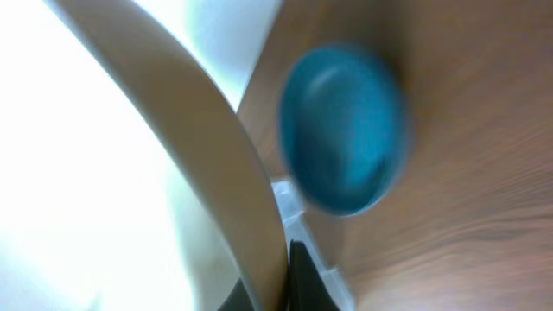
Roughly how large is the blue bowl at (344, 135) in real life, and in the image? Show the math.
Physical span ≈ 21.2 cm
Edges: (343, 47), (343, 215)
Span in the image = 215 - 47 = 168 px
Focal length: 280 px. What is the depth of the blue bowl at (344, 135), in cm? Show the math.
Distance from the camera = focal length * physical span / span in the image = 280 * 21.2 / 168 = 35.3 cm
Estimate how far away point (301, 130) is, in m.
0.431
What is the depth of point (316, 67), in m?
0.379
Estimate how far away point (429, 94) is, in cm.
27.8
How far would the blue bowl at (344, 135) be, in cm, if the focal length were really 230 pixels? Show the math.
Distance from the camera = focal length * physical span / span in the image = 230 * 21.2 / 168 = 29.0 cm
